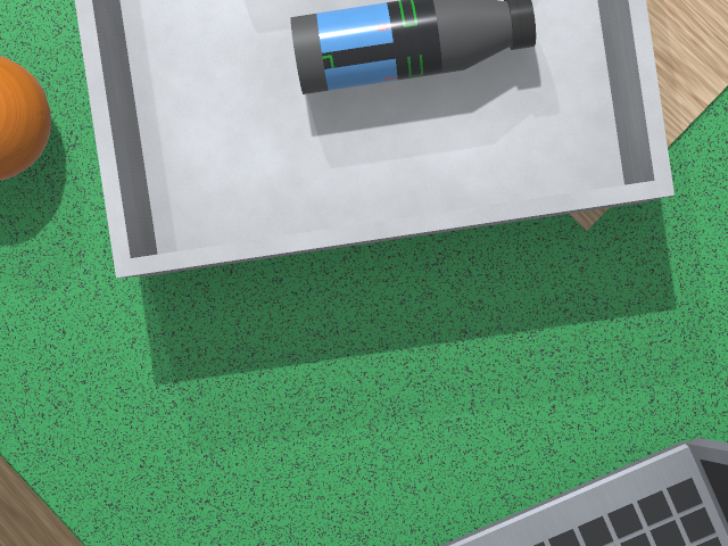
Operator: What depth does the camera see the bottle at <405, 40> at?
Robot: Its depth is about 61.2cm.
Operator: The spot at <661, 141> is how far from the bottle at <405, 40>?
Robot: Close to 15.0cm.
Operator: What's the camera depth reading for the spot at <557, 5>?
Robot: It's roughly 65.4cm from the lens.
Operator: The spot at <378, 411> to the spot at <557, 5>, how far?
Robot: Approximately 26.5cm.
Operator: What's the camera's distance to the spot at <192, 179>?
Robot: 65.9cm, roughly.
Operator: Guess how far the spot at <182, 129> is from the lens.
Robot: 65.9cm.
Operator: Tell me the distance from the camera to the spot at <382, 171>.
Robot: About 65.7cm.
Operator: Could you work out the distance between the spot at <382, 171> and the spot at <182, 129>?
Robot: Roughly 12.3cm in a straight line.
